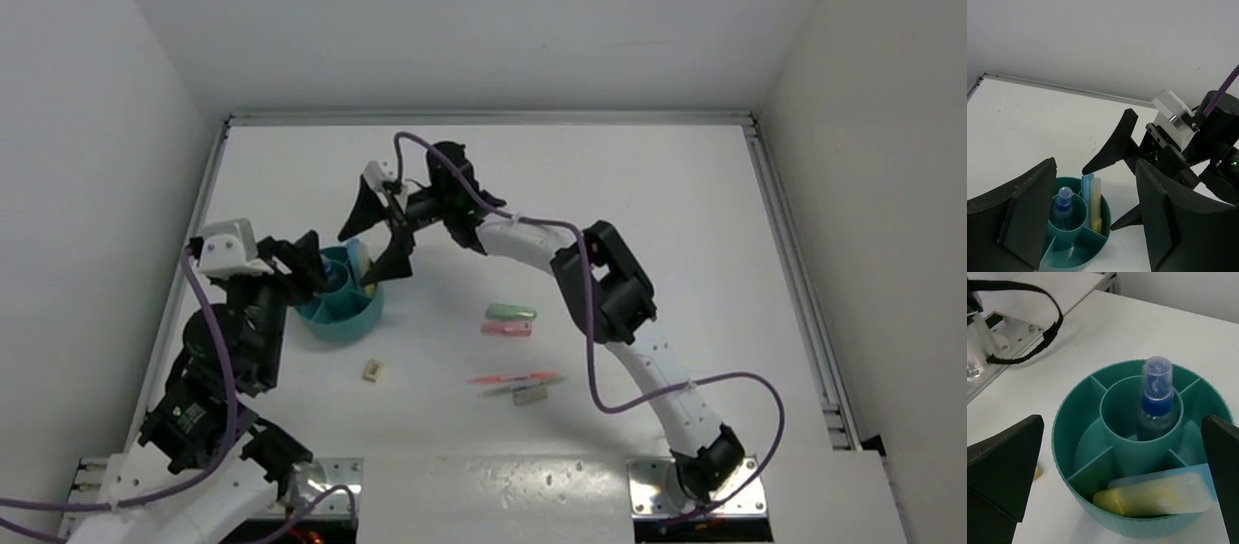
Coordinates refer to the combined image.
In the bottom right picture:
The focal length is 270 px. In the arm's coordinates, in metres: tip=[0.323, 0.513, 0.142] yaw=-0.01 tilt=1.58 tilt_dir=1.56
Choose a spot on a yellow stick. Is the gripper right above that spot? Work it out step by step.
Yellow stick: pixel (1155, 496)
Going straight down, the gripper lands at: (1127, 481)
Error right in the picture ≈ 0.019 m
Error up in the picture ≈ -0.023 m
Picture right, in the arm's axes = (cos(yaw), sin(yaw)) = (cos(-0.01), sin(-0.01)) = (1.000, -0.010)
Picture up, in the arm's axes = (-sin(yaw), cos(yaw)) = (0.010, 1.000)
Move = error right × picture right + error up × picture up = 0.019 × (1.000, -0.010) + (-0.023) × (0.010, 1.000) = (0.019, -0.023) m
New position = tip + move = (0.323, 0.513) + (0.019, -0.023) = (0.342, 0.490) m
Length of the move = √(0.019² + (-0.023)²) = 0.030 m
Lined up (within 0.02 m)? 0.030 ≥ 0.02, so no
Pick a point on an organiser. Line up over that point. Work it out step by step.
Organiser: pixel (1067, 416)
Going straight down, the gripper lands at: (1127, 481)
Error right in the picture ≈ -0.054 m
Error up in the picture ≈ 0.057 m
Picture right, in the arm's axes = (cos(yaw), sin(yaw)) = (cos(-0.01), sin(-0.01)) = (1.000, -0.010)
Picture up, in the arm's axes = (-sin(yaw), cos(yaw)) = (0.010, 1.000)
Move = error right × picture right + error up × picture up = -0.054 × (1.000, -0.010) + 0.057 × (0.010, 1.000) = (-0.053, 0.058) m
New position = tip + move = (0.323, 0.513) + (-0.053, 0.058) = (0.270, 0.571) m
Length of the move = √((-0.053)² + 0.058²) = 0.079 m
Lined up before moving (within 0.02 m)? 0.079 ≥ 0.02, so no
